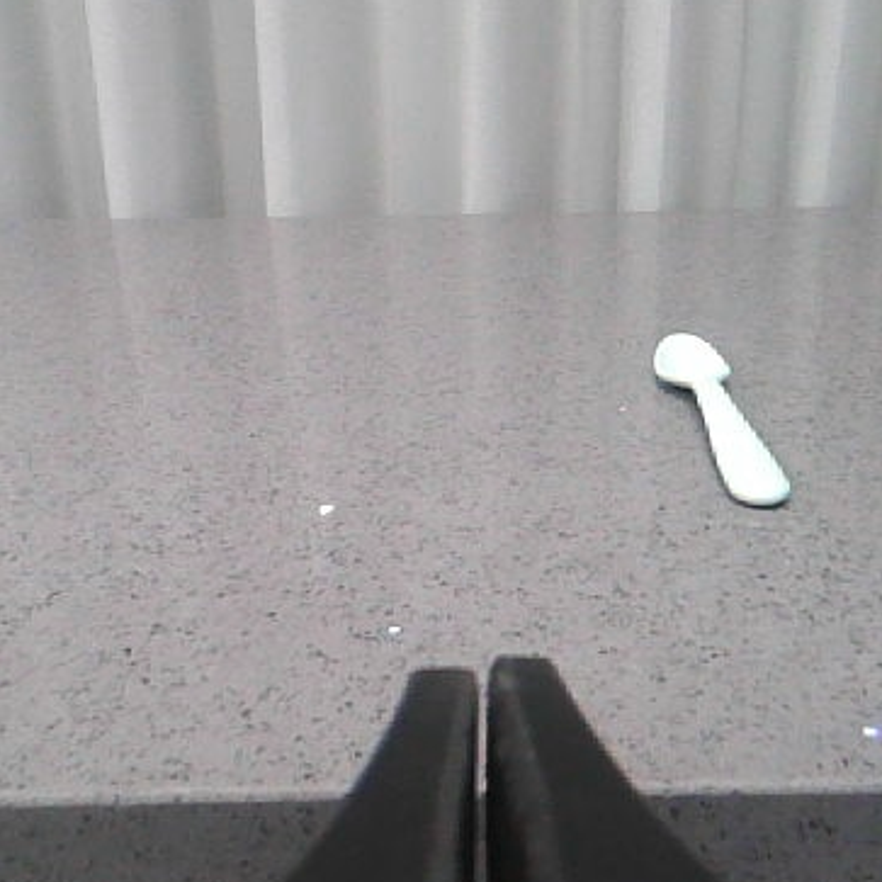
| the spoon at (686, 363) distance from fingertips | 17.0 in |
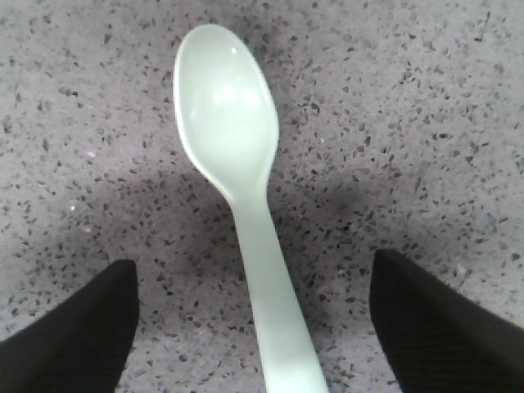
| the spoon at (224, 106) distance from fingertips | 2.3 in |
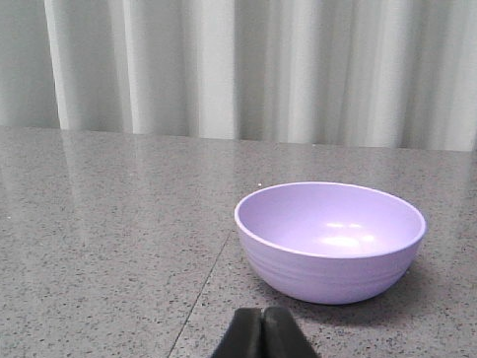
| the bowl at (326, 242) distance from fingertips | 11.2 in |
